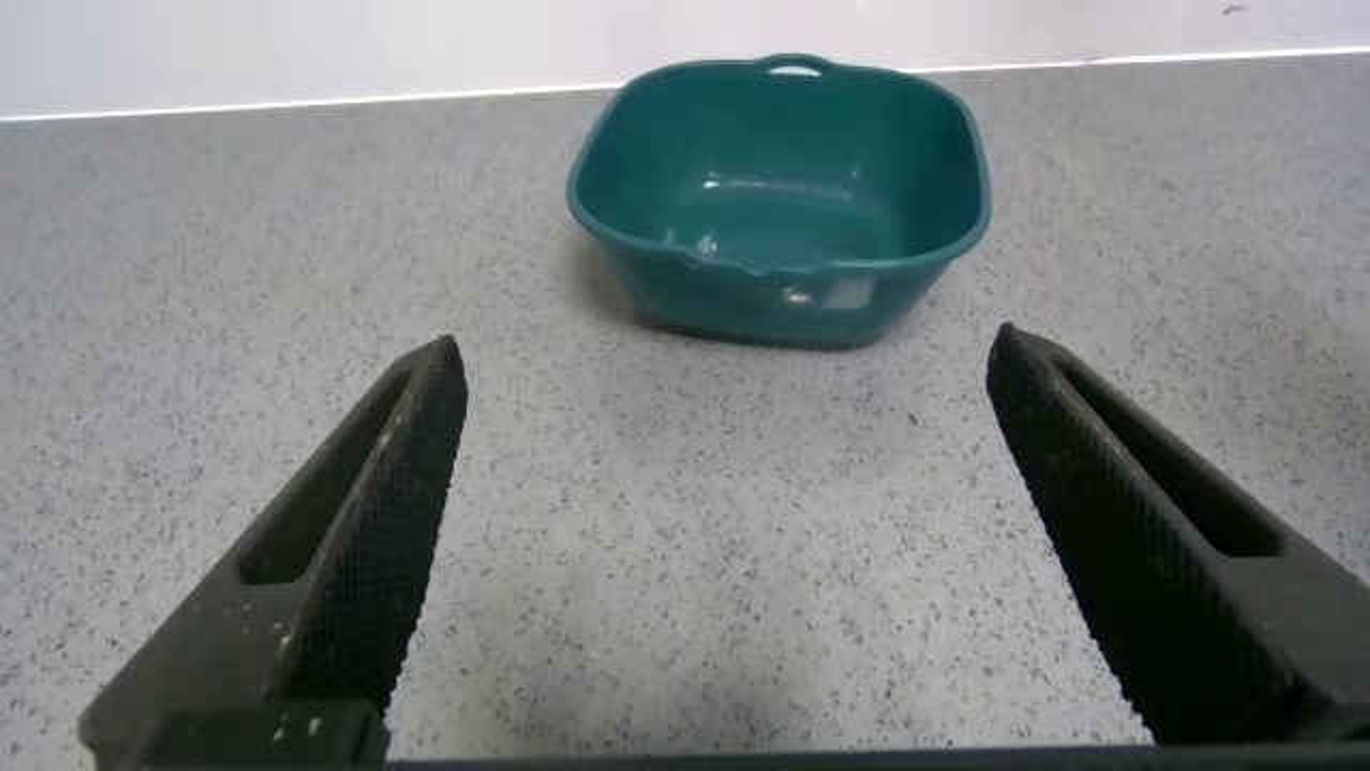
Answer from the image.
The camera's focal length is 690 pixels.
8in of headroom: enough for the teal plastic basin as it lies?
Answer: Yes.
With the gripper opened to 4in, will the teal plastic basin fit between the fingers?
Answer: No.
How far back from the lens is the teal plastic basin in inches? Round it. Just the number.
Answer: 18
